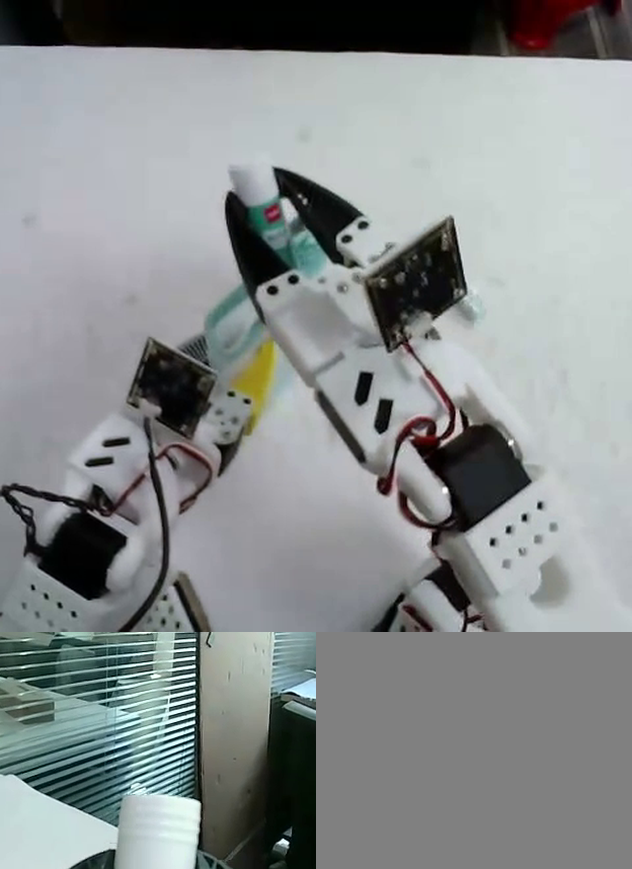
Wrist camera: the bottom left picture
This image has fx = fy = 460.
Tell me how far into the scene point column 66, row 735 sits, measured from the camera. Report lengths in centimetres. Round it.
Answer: ~96 centimetres
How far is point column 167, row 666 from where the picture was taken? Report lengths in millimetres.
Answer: ~1174 millimetres
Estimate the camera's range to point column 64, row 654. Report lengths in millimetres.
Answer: ~916 millimetres
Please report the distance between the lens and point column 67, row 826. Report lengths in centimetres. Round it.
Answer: ~64 centimetres
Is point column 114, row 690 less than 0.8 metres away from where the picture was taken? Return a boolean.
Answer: False
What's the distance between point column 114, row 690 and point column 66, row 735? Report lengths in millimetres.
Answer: ~165 millimetres
